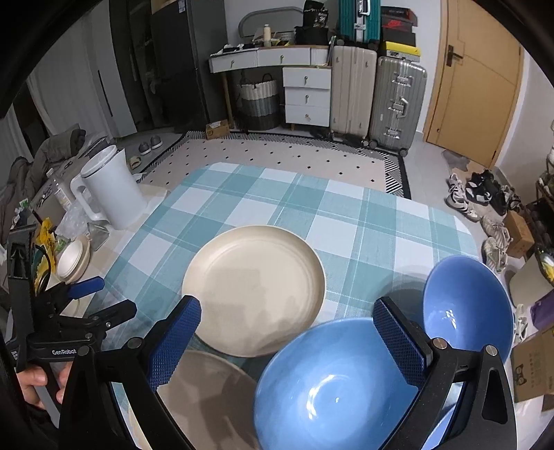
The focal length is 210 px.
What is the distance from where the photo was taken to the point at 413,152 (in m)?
1.535

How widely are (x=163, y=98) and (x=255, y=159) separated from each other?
63.29 inches

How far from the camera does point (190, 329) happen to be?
0.302 ft

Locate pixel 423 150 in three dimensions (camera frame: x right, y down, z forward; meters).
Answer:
(1.302, -0.832, 1.577)

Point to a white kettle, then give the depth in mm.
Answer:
(110, 190), 434 mm

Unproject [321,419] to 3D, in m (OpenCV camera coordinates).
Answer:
(0.043, 0.224, 0.188)

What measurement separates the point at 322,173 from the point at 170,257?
3.758ft

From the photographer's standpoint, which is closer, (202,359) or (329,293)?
(202,359)

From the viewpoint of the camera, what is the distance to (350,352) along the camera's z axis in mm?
207

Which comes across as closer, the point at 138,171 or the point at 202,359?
the point at 202,359

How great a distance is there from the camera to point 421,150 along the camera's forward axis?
1572mm

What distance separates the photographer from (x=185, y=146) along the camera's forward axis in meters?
1.704

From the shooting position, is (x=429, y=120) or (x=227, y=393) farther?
(x=429, y=120)

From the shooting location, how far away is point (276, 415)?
15.7 cm

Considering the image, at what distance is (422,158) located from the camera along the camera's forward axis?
148.2 cm

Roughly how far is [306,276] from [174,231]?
0.281 metres

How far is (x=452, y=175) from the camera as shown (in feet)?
3.961

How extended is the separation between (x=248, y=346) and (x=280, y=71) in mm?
2034
